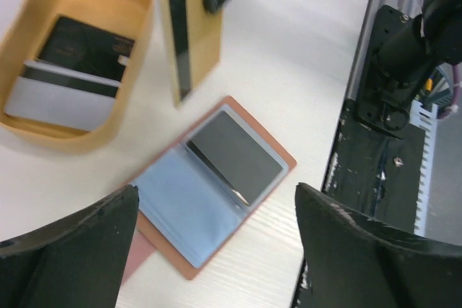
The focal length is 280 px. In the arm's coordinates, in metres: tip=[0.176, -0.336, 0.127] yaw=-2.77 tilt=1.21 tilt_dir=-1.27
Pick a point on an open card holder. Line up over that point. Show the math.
Open card holder: at (177, 208)
Spot straight below the gripper: (193, 213)
Error right in the image ≈ -0.014 m
Error up in the image ≈ 0.005 m
Image right, in the arm's axes = (cos(yaw), sin(yaw)) = (cos(-2.77), sin(-2.77)) = (-0.932, -0.363)
Image up, in the arm's axes = (-sin(yaw), cos(yaw)) = (0.363, -0.932)
Move = error right × image right + error up × image up = -0.014 × (-0.932, -0.363) + 0.005 × (0.363, -0.932) = (0.015, 0.000) m
Target = tip + move = (0.176, -0.336) + (0.015, 0.000) = (0.191, -0.336) m
Length of the move = √(0.015² + 0.000²) = 0.015 m
Lined up before moving (within 0.02 m)? 0.015 < 0.02, so yes
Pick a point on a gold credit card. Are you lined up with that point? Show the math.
Gold credit card: at (199, 45)
Spot straight below the gripper: (193, 213)
Error right in the image ≈ -0.011 m, after correcting for the viewing angle (in raw pixels, the point is right of the landing spot)
Error up in the image ≈ 0.083 m
Image right, in the arm's axes = (cos(yaw), sin(yaw)) = (cos(-2.77), sin(-2.77)) = (-0.932, -0.363)
Image up, in the arm's axes = (-sin(yaw), cos(yaw)) = (0.363, -0.932)
Move = error right × image right + error up × image up = -0.011 × (-0.932, -0.363) + 0.083 × (0.363, -0.932) = (0.040, -0.073) m
Target = tip + move = (0.176, -0.336) + (0.040, -0.073) = (0.216, -0.409) m
Length of the move = √(0.040² + (-0.073)²) = 0.083 m
Lined up (within 0.02 m)? 0.083 ≥ 0.02, so no
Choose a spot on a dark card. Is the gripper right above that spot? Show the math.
Dark card: at (239, 154)
Spot straight below the gripper: (193, 213)
Error right in the image ≈ 0.043 m
Error up in the image ≈ 0.056 m
Image right, in the arm's axes = (cos(yaw), sin(yaw)) = (cos(-2.77), sin(-2.77)) = (-0.932, -0.363)
Image up, in the arm's axes = (-sin(yaw), cos(yaw)) = (0.363, -0.932)
Move = error right × image right + error up × image up = 0.043 × (-0.932, -0.363) + 0.056 × (0.363, -0.932) = (-0.020, -0.068) m
Target = tip + move = (0.176, -0.336) + (-0.020, -0.068) = (0.156, -0.404) m
Length of the move = √((-0.020)² + (-0.068)²) = 0.071 m
Lined up (within 0.02 m)? 0.071 ≥ 0.02, so no
